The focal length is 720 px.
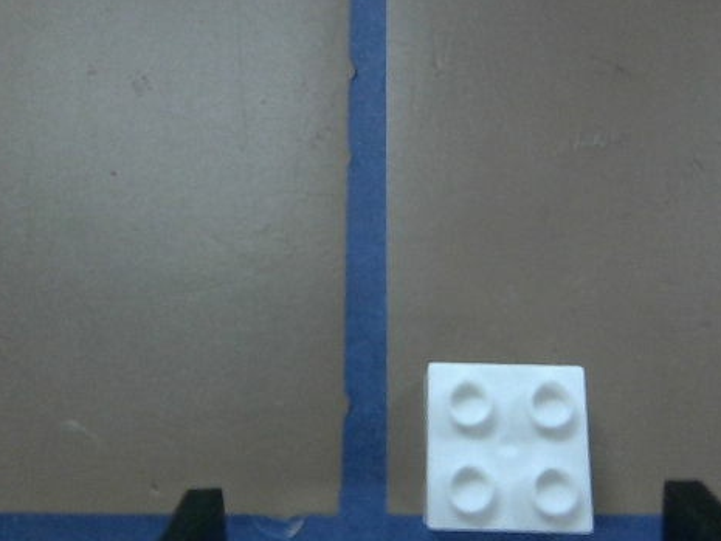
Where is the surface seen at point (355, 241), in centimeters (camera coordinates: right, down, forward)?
(-0.1, -0.7, 17.6)

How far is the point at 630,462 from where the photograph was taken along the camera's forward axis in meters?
0.159

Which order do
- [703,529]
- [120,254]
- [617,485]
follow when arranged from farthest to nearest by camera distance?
[120,254] > [617,485] > [703,529]

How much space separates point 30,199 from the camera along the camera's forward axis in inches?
7.21

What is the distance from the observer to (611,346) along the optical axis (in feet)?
0.543

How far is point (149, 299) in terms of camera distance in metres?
0.174

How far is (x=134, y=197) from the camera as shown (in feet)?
0.596

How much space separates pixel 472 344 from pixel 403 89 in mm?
69

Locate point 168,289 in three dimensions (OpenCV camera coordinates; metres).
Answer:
(-0.046, 0.004, 0.175)

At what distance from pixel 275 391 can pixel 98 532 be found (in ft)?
0.157

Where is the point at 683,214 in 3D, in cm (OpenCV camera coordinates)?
(7.9, -1.4, 17.3)

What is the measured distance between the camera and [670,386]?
162mm

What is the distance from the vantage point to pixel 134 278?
0.176 metres

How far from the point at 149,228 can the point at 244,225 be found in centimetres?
2.3

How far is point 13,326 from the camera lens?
174 millimetres

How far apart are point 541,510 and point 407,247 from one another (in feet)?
0.221

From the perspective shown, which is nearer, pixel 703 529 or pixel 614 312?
pixel 703 529

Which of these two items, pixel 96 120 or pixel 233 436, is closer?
pixel 233 436

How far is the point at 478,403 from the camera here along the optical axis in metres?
0.145

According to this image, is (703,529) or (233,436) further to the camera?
(233,436)

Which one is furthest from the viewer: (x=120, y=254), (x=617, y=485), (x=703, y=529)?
(x=120, y=254)

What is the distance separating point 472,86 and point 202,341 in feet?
0.307

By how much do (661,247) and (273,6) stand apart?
0.391ft
